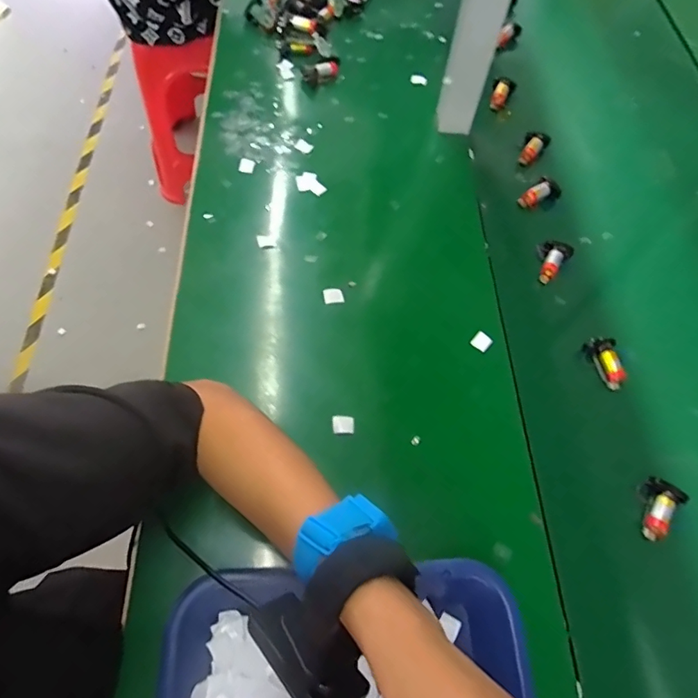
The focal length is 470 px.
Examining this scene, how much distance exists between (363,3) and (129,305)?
1.002 meters

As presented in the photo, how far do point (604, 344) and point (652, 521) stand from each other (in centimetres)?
17.2

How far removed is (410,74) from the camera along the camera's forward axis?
2.235ft

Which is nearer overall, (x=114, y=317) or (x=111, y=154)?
(x=114, y=317)

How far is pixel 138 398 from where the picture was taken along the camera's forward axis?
12.41 inches

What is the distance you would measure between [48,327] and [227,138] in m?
1.004

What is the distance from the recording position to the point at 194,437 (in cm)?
31.2

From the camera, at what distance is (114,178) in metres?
1.533

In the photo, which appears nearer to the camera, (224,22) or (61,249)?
(224,22)

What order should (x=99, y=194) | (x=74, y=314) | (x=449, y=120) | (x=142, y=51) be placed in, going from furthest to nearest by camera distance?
(x=99, y=194)
(x=74, y=314)
(x=142, y=51)
(x=449, y=120)

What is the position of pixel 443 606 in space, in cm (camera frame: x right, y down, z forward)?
(7.5, 20.4, 37.4)

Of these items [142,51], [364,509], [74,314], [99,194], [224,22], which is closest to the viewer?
[364,509]

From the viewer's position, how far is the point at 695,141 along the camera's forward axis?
2.199 feet

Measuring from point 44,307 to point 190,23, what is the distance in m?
0.816

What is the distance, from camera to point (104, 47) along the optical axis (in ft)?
5.939

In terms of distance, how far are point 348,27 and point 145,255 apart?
934 mm

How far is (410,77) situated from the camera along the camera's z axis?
2.222 feet

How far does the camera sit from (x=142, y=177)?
4.989ft

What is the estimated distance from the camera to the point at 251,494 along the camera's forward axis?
0.314m

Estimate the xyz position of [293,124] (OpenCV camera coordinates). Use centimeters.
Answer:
(-7.2, -29.2, 61.6)

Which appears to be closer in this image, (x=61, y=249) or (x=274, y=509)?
(x=274, y=509)

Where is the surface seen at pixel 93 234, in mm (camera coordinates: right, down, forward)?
(-771, -345, 1428)

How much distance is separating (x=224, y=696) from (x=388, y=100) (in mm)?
684
